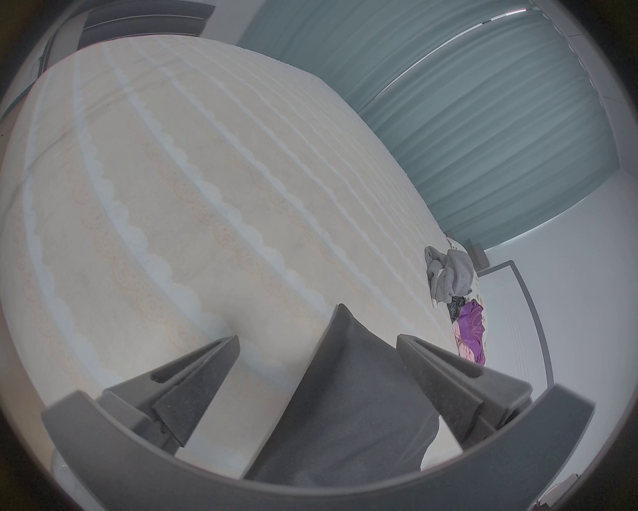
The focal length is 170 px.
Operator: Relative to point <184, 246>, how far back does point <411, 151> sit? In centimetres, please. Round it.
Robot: 106 cm
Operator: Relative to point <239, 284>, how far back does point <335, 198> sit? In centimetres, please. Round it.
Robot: 14 cm
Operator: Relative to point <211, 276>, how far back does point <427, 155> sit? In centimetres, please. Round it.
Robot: 101 cm
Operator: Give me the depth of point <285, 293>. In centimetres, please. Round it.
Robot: 15 cm
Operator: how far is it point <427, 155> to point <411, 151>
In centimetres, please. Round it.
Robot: 13 cm
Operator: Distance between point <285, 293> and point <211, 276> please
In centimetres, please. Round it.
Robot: 6 cm
